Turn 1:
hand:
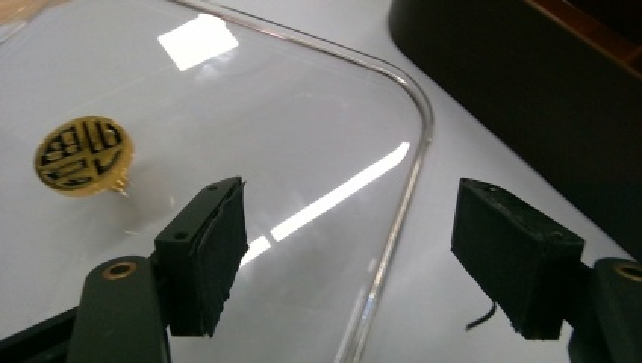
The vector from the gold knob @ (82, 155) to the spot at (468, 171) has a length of 17.3 cm.
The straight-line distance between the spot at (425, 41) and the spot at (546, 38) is 6.4 cm.
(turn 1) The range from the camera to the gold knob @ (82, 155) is 12.2 cm.
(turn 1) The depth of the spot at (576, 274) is 6.6 cm.
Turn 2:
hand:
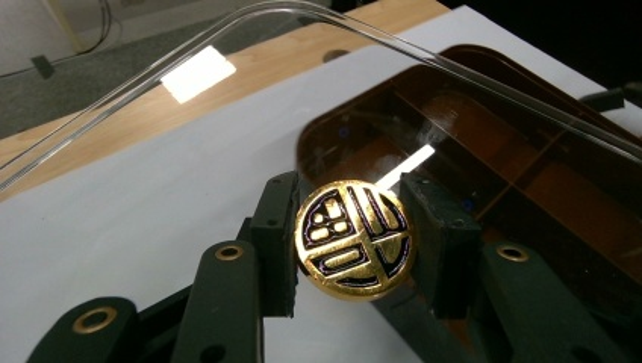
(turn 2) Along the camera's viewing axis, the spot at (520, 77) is 31.6 cm out.
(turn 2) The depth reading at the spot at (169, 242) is 24.7 cm.
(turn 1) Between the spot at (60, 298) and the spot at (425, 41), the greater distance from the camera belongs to the spot at (425, 41).
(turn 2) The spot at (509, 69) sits 32.0 cm from the camera.
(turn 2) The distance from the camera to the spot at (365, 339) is 22.6 cm.
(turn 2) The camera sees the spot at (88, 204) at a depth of 25.6 cm.
